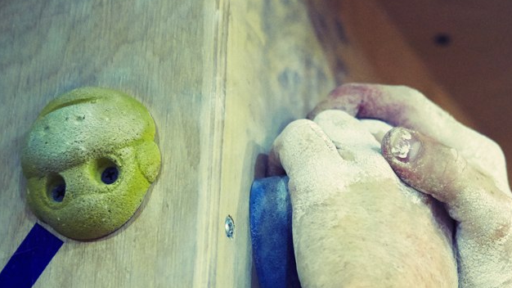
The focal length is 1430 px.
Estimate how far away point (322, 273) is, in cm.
78.8
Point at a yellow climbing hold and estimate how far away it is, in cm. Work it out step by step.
Pixel: (90, 161)
Edges: (64, 235), (116, 91)
Apparent span = √((116 − 64)² + (235 − 91)²) = 153 px
Real span ≈ 8.5 cm
Distance from the camera = focal length × real span ÷ apparent span = 1430 × 8.5 ÷ 153 = 79.4 cm
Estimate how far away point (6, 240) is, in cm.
81.2
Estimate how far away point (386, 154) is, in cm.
82.3
